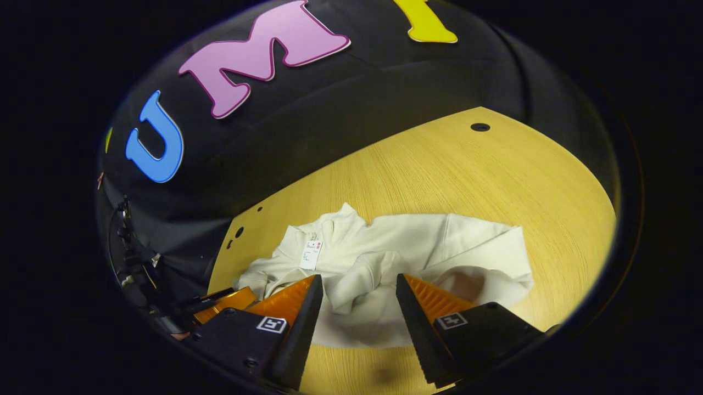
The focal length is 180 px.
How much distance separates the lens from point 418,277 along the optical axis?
0.183 m

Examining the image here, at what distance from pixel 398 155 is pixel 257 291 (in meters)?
0.469

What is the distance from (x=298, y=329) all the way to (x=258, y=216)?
0.588 meters

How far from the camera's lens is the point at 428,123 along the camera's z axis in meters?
0.485

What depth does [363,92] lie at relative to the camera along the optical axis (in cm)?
38.8

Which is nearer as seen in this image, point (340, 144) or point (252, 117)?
point (252, 117)

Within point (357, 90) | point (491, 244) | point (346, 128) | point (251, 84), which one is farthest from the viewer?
point (346, 128)

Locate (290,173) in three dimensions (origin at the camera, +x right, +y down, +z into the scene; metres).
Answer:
(-0.187, -0.099, 0.505)

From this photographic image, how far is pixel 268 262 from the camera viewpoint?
350mm

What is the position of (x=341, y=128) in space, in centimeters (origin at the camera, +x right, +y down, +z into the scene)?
(-2.9, -23.6, 45.7)

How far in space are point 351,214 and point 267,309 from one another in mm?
266

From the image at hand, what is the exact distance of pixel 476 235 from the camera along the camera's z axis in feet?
0.598

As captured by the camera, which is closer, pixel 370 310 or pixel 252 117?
pixel 370 310

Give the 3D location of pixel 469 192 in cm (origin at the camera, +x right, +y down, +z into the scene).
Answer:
(19.9, -1.9, 25.0)

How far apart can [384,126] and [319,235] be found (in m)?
0.395

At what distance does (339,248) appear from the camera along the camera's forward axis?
30.1 centimetres

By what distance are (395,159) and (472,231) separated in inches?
11.39

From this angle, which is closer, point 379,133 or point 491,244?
point 491,244

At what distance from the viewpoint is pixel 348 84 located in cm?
36.5

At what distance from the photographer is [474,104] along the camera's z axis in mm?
428

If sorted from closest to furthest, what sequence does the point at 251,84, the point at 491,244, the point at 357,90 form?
the point at 491,244 → the point at 251,84 → the point at 357,90

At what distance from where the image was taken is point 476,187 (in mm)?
248

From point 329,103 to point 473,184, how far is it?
0.399 metres
